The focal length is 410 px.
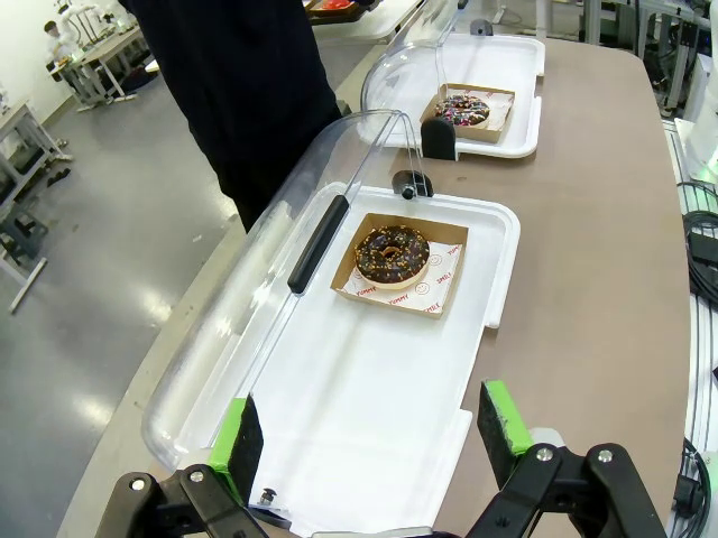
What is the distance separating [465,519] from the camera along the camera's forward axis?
33.8cm

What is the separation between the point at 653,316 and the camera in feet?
1.315

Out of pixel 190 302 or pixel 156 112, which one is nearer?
pixel 190 302

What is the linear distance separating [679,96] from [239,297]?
259.1 centimetres

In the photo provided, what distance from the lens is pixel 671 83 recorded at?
163.6 centimetres

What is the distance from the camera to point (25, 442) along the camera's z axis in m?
1.533

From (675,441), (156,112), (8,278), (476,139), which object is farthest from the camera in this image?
(156,112)

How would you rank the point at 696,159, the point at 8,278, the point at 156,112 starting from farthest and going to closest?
the point at 156,112 → the point at 8,278 → the point at 696,159

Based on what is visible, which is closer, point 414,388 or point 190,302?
point 414,388

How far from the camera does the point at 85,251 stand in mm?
2280

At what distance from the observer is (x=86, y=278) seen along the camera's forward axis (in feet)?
6.982

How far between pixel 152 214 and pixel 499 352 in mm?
2398

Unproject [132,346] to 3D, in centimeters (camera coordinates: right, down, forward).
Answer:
(-109.6, 35.3, 174.8)

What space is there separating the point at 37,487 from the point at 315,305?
6.732 feet

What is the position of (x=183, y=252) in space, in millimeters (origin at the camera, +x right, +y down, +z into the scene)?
(-929, -115, 2023)

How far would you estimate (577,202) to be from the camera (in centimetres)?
52.0

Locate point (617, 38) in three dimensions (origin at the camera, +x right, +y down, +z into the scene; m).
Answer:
(1.612, -1.466, 1.842)

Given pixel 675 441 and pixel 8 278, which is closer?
pixel 675 441

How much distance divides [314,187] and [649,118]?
0.665 m

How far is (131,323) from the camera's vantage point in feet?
6.026

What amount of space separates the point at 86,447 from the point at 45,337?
0.904m

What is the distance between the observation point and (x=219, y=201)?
7.163 feet

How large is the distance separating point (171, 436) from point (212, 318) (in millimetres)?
106
